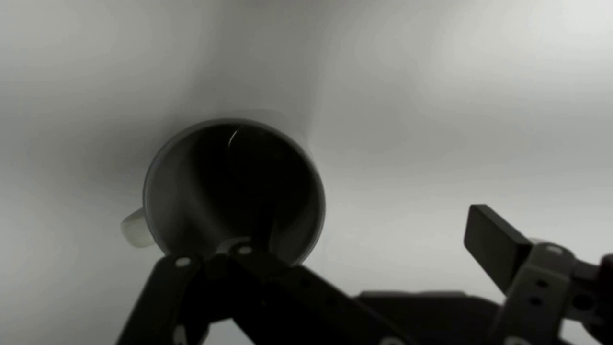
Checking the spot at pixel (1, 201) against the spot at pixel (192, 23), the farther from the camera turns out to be the spot at pixel (1, 201).
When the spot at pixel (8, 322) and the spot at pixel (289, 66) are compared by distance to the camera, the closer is the spot at pixel (289, 66).
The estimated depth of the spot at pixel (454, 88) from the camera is 0.26 m.
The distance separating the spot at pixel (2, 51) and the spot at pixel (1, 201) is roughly 0.12 m.
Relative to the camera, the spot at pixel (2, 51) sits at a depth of 0.25 m.
